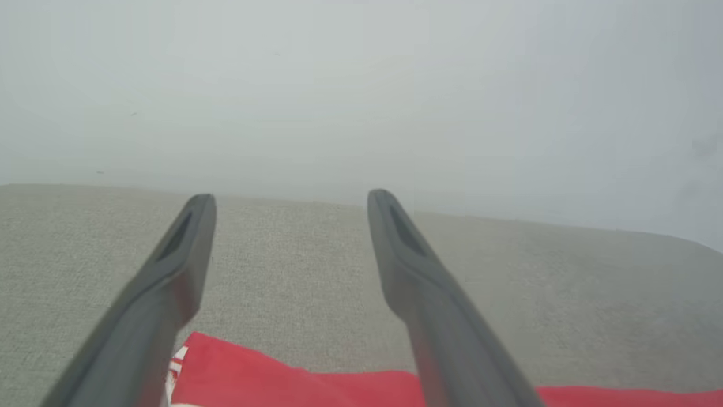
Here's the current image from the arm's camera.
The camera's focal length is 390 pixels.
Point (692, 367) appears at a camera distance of 378 mm.
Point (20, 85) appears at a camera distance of 504 mm.
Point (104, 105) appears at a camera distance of 544 mm.
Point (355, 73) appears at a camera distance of 591 mm.
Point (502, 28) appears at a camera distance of 601 mm.
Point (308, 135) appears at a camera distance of 629 mm.
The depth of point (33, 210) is 377 mm.
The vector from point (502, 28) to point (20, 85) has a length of 741 mm.
